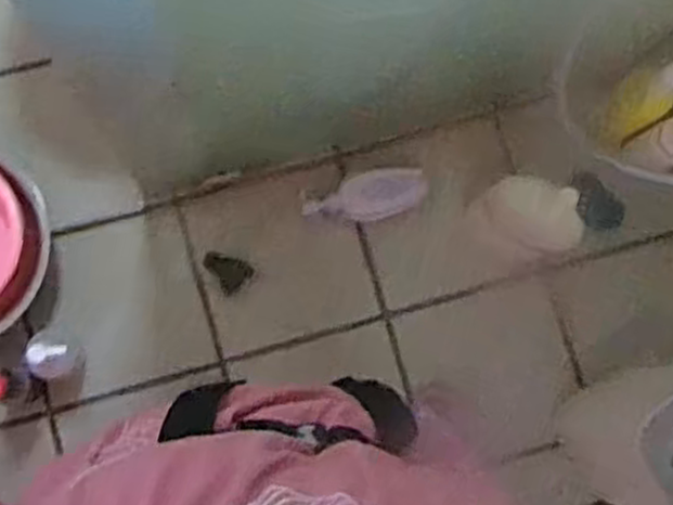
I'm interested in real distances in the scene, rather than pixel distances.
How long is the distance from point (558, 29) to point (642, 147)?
0.249 m

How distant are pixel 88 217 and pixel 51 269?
0.363ft

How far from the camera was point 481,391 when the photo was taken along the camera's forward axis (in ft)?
5.149

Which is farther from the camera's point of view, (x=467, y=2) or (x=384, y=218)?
(x=384, y=218)

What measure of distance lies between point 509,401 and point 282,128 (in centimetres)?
63.0

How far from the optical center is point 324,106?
4.900ft

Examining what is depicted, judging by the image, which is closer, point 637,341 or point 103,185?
point 103,185

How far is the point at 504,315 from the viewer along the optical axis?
154.8 centimetres

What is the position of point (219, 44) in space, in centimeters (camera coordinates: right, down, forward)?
(-19.0, -33.7, 139.1)

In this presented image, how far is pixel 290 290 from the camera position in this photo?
1.576m

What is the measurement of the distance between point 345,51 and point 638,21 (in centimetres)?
47.2

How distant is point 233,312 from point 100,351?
0.820 feet

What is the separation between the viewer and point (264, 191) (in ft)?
5.048

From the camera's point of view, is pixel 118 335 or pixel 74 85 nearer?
pixel 74 85

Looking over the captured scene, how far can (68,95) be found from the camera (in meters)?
1.363

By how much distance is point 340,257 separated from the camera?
158.3 centimetres

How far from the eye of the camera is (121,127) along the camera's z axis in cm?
142.4

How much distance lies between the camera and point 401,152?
154.9 centimetres

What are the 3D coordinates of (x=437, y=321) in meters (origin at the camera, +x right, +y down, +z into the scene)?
(0.186, 0.127, 1.597)

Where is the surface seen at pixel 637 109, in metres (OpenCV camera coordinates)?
(0.506, -0.239, 1.461)

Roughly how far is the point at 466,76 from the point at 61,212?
73.6 centimetres
